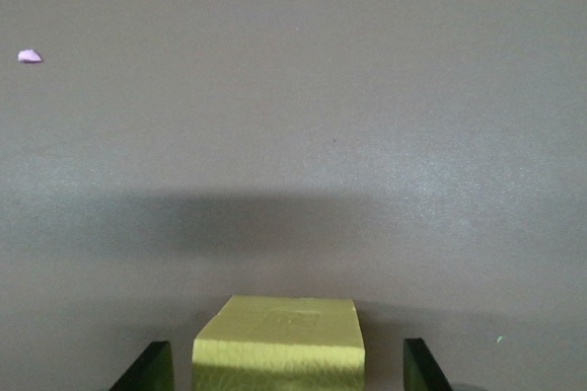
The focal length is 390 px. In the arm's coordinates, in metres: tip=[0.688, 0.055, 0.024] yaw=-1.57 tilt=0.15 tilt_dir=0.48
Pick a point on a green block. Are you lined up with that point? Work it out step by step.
Green block: pixel (279, 362)
Where the gripper would land: (288, 344)
Error right in the image ~ 0.002 m
Error up in the image ~ 0.006 m (measured in the arm's xy plane; from this camera angle, the point appears below the landing spot)
Image right, in the arm's axes = (cos(yaw), sin(yaw)) = (cos(-1.57), sin(-1.57)) = (0.001, -1.000)
Image up, in the arm's axes = (-sin(yaw), cos(yaw)) = (1.000, 0.001)
Move = error right * image right + error up * image up = 0.002 * (0.001, -1.000) + 0.006 * (1.000, 0.001) = (0.006, -0.002) m
Target = tip + move = (0.688, 0.055) + (0.006, -0.002) = (0.694, 0.053) m
Distance to move = sqrt(0.006**2 + (-0.002)**2) = 0.006 m
Lined up (within 0.02 m)? 0.006 < 0.02, so yes
